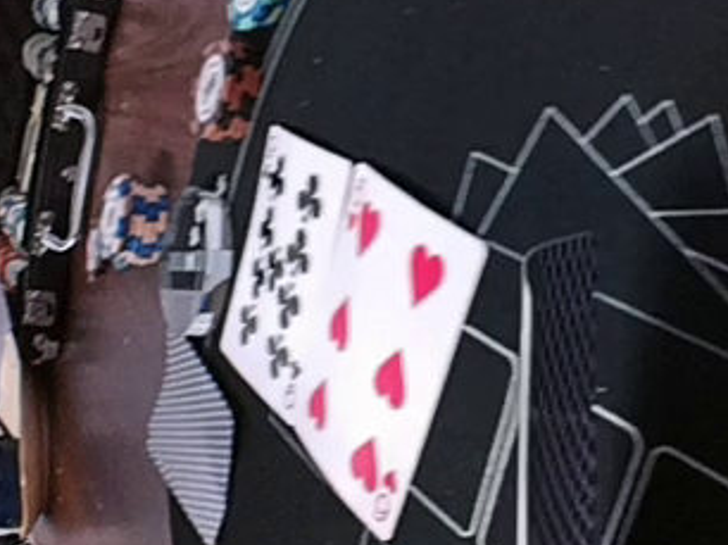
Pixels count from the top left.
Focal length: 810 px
The spot at (x=374, y=177) appears at a camera distance of 21.7 centimeters.
The depth of the spot at (x=53, y=184) exceeds that of the spot at (x=255, y=60) by 26.6 centimeters.
Measured from the camera, the spot at (x=369, y=443) is 21.1 centimeters away.
A straight line from the spot at (x=374, y=177) to the spot at (x=53, y=184) would be 41.9 centimeters long.
